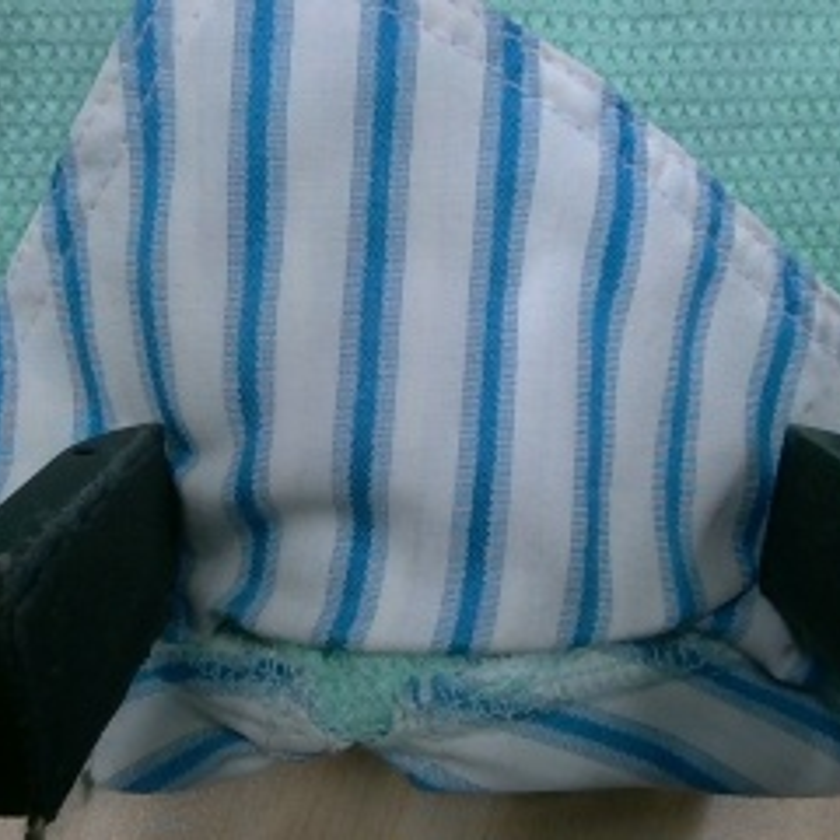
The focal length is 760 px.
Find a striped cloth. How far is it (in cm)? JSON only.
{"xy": [383, 267], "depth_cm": 8.4}
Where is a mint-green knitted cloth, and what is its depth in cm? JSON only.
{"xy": [827, 96], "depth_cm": 10.0}
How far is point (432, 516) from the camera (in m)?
0.087
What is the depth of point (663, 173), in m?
0.083
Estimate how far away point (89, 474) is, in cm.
7.5
